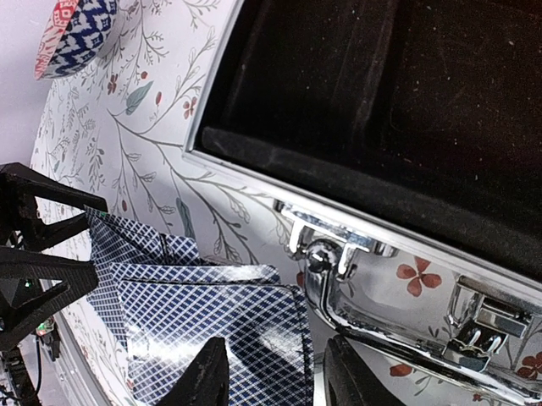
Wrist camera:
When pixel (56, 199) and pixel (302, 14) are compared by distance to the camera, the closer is pixel (302, 14).
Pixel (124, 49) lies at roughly 19 cm from the camera.
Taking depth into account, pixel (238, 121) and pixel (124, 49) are 18 cm apart.
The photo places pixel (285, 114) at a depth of 9 cm.
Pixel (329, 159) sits 6 cm from the camera.
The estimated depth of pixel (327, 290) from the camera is 8 cm.
